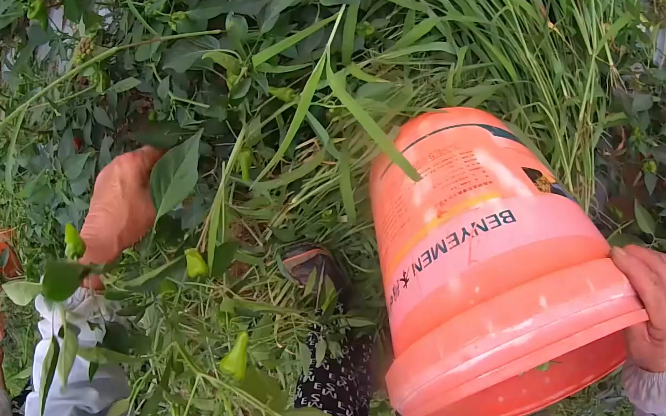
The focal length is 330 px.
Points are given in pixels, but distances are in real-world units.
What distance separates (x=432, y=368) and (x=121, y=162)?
312mm

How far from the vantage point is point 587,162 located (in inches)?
14.73

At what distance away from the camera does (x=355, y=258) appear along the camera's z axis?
2.210ft

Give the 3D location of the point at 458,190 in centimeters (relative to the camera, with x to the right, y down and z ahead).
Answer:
(12.3, -1.9, 30.9)

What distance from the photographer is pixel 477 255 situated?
9.79 inches

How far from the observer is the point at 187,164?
0.28 m

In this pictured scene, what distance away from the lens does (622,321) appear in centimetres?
15.4

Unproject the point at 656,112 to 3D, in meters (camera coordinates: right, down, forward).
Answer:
(0.476, -0.170, 0.303)

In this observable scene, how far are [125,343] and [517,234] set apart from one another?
0.34 metres

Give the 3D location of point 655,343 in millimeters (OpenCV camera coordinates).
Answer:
(250, 100, 147)

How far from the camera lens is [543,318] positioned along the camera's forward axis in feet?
0.58

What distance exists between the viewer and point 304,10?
1.181 feet

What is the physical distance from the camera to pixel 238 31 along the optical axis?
0.882ft

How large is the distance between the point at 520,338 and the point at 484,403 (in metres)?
0.29

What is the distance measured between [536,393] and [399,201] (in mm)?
353

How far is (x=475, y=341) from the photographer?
19.7 cm
